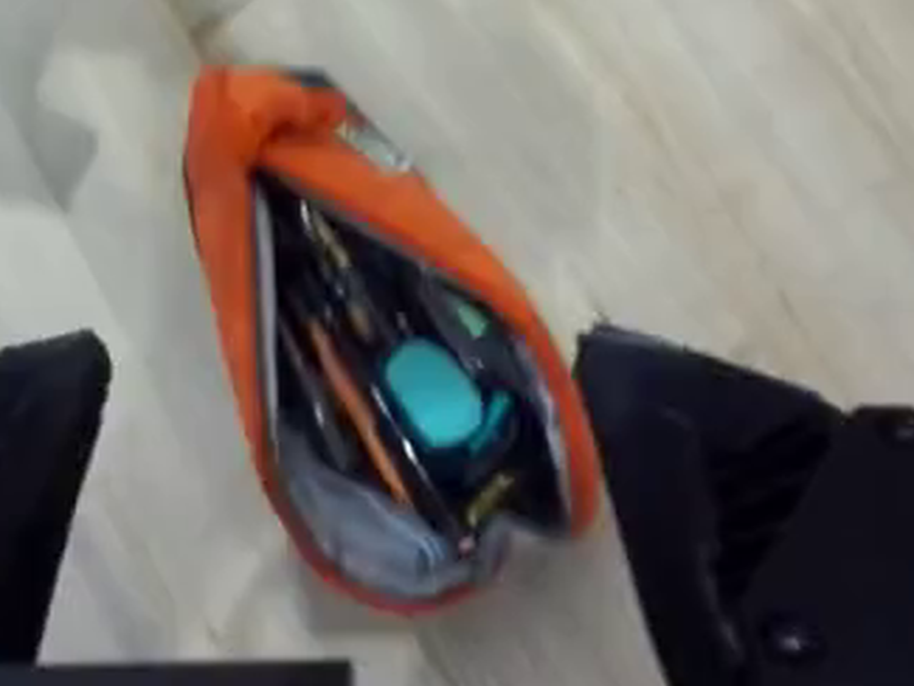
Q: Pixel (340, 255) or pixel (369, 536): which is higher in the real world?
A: Pixel (369, 536)
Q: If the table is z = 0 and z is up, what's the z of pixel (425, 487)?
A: About 38 mm
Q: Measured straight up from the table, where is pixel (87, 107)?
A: About 0 mm
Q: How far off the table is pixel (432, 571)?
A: About 52 mm
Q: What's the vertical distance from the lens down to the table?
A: About 439 mm
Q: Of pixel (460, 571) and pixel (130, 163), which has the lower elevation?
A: Pixel (130, 163)
